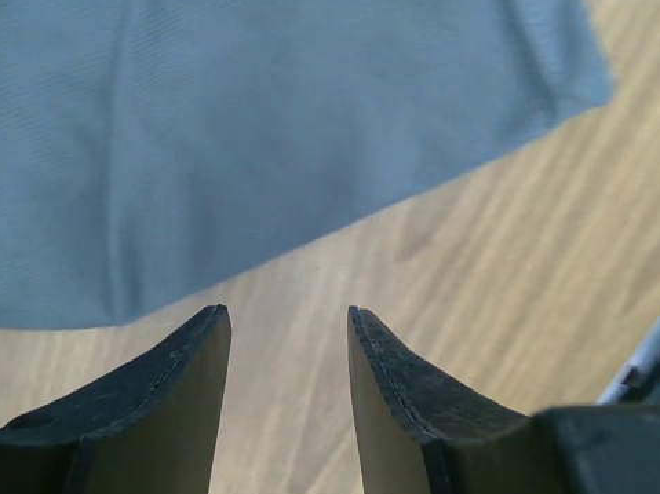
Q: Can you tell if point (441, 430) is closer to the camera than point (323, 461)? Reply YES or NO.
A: YES
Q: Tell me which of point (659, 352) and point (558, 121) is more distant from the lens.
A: point (659, 352)
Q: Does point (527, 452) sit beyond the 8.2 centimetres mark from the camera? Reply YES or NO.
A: NO
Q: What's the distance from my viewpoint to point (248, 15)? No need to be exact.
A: 15 centimetres
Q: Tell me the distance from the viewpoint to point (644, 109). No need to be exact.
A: 18 centimetres
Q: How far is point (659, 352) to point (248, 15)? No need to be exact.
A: 20 centimetres
